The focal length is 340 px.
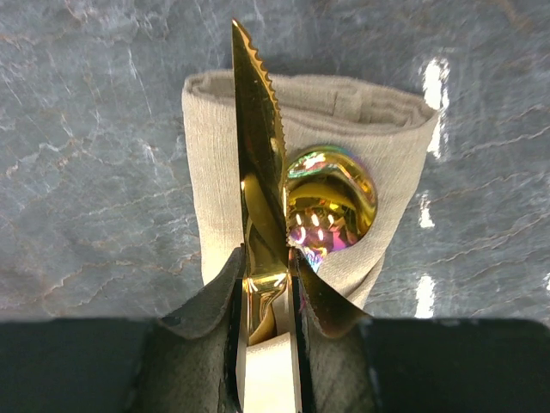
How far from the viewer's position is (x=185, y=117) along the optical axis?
0.122 metres

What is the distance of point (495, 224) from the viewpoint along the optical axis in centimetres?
15.5

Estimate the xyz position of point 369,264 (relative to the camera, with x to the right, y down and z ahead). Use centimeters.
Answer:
(4.6, 2.7, 15.8)

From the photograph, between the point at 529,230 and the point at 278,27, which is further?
the point at 529,230

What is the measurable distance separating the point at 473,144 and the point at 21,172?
24.1cm

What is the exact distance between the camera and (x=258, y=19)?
0.132 meters

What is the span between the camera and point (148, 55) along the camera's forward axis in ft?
0.483

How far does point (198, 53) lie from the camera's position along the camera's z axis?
0.143m

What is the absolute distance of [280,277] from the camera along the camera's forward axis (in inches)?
5.32

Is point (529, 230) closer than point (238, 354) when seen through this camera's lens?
No

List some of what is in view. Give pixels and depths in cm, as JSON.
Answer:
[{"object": "shiny golden knife", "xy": [258, 155], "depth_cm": 10.9}, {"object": "spoon", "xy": [331, 202], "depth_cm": 13.2}]

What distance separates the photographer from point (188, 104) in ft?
0.382

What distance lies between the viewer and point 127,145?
0.569ft

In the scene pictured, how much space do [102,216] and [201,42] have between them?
0.122 metres

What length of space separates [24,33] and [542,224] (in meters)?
0.252

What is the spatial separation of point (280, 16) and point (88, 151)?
0.403 feet

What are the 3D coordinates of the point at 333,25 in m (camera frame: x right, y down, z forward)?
(0.023, -0.069, 0.128)

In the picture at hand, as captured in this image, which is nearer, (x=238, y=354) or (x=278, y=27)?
(x=238, y=354)
